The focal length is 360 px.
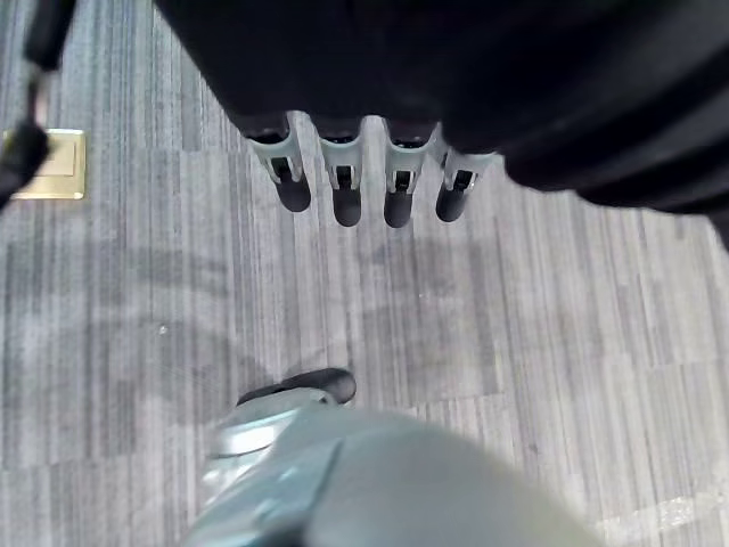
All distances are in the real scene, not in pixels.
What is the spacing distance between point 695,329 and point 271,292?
0.908 m

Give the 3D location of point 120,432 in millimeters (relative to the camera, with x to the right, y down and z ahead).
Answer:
(-361, 196, 507)

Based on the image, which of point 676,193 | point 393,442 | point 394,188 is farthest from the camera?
point 393,442

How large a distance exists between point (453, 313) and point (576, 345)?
266mm

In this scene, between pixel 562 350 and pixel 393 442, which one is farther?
pixel 562 350

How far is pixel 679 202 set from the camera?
0.086 m

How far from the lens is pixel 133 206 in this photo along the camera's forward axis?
53.8cm

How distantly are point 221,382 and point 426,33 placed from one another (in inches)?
22.70

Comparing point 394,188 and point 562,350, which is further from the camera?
point 562,350

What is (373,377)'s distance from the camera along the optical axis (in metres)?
0.601

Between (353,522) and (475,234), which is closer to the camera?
(353,522)

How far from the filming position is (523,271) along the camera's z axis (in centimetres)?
69.6

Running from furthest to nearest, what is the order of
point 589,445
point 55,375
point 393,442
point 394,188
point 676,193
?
1. point 589,445
2. point 55,375
3. point 393,442
4. point 394,188
5. point 676,193

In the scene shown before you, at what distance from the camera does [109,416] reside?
50.6 cm

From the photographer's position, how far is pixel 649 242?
78.6 cm

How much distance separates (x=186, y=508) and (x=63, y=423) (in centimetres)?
20.8

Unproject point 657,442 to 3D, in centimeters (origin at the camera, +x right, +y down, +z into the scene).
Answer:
(57.3, 30.0, 72.4)

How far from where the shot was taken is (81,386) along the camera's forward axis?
19.75 inches

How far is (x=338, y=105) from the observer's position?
7.9 cm

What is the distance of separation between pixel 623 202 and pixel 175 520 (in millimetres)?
648

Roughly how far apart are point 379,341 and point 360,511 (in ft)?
1.426

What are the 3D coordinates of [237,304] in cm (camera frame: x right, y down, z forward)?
(-21.8, 1.6, 56.8)

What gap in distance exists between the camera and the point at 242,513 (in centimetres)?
18.9
